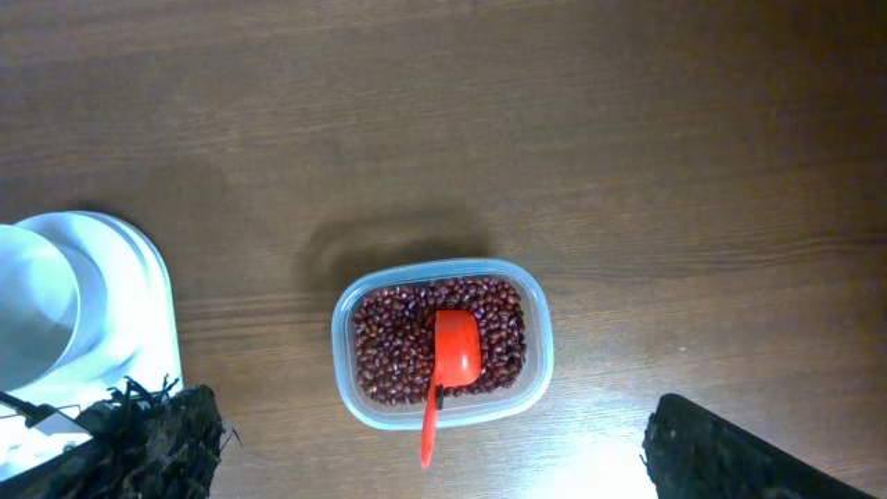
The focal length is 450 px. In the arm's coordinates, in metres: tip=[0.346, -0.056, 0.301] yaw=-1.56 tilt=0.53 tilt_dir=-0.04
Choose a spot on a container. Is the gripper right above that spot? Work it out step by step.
Container: pixel (469, 409)
Spot straight below the gripper: (430, 327)
Gap right in the picture ≈ 0.028 m
Gap up in the picture ≈ -0.059 m
Picture right, in the arm's axes = (cos(yaw), sin(yaw)) = (cos(-1.56), sin(-1.56)) = (0.011, -1.000)
Picture up, in the arm's axes = (-sin(yaw), cos(yaw)) = (1.000, 0.011)
Move = gap right * picture right + gap up * picture up = 0.028 * (0.011, -1.000) + (-0.059) * (1.000, 0.011) = (-0.059, -0.029) m
Goal = tip + move = (0.346, -0.056) + (-0.059, -0.029) = (0.287, -0.085) m
Length of the move = sqrt((-0.059)^2 + (-0.029)^2) = 0.066 m
Lined up (within 0.02 m)? 0.066 >= 0.02, so no
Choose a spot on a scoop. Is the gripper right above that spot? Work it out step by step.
Scoop: pixel (458, 337)
Spot straight below the gripper: (430, 327)
Gap right in the picture ≈ 0.020 m
Gap up in the picture ≈ -0.006 m
Picture right, in the arm's axes = (cos(yaw), sin(yaw)) = (cos(-1.56), sin(-1.56)) = (0.011, -1.000)
Picture up, in the arm's axes = (-sin(yaw), cos(yaw)) = (1.000, 0.011)
Move = gap right * picture right + gap up * picture up = 0.020 * (0.011, -1.000) + (-0.006) * (1.000, 0.011) = (-0.006, -0.020) m
Goal = tip + move = (0.346, -0.056) + (-0.006, -0.020) = (0.340, -0.076) m
Length of the move = sqrt((-0.006)^2 + (-0.020)^2) = 0.021 m
Lined up (within 0.02 m)? 0.021 >= 0.02, so no
